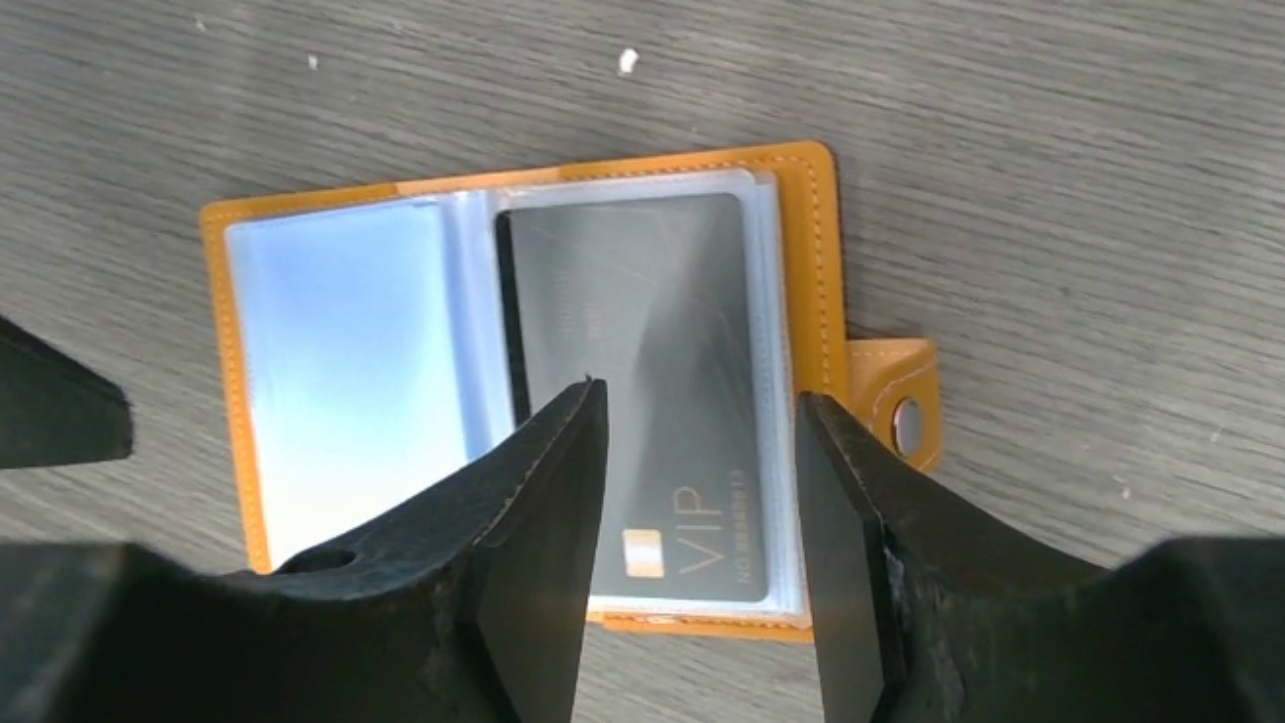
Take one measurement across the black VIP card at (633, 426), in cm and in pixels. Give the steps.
Actual size ≈ 8.5 cm
Opposite edges: (619, 204), (645, 596)
Apparent size = √((645 - 619)² + (596 - 204)²) = 393 px
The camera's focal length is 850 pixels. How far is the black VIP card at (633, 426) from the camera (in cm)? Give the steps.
Distance = focal length × actual size / apparent size = 850 × 8.5 / 393 = 18.4 cm
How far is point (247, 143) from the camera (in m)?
0.209
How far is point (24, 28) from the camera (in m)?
0.224
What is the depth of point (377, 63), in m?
0.197
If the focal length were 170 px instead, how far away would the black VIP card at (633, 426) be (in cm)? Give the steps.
Distance = focal length × actual size / apparent size = 170 × 8.5 / 393 = 3.7 cm
